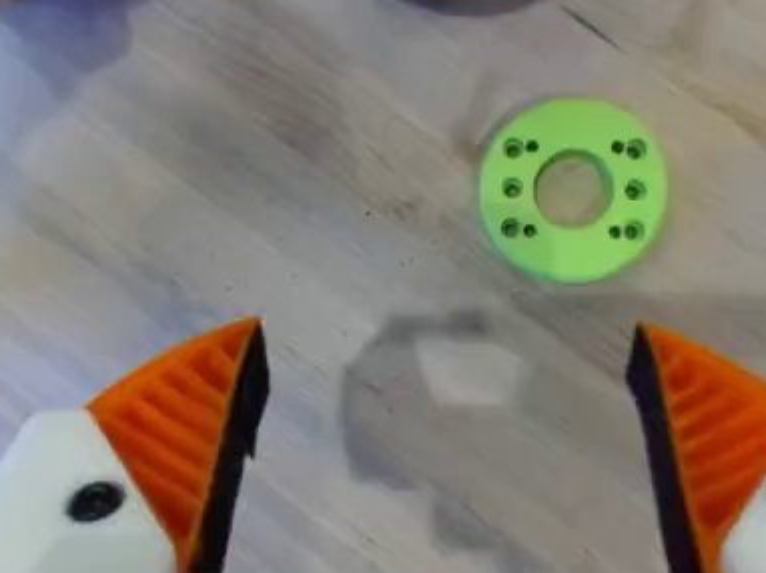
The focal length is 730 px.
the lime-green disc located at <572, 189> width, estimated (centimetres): 8.8
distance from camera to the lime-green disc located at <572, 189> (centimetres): 36.3
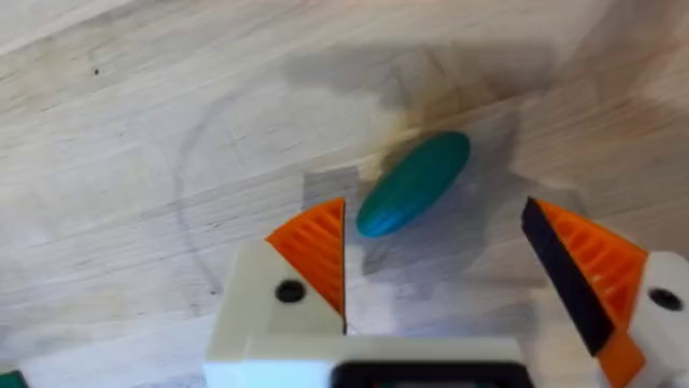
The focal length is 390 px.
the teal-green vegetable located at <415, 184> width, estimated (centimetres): 3.3
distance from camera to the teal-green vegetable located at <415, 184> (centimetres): 23.3
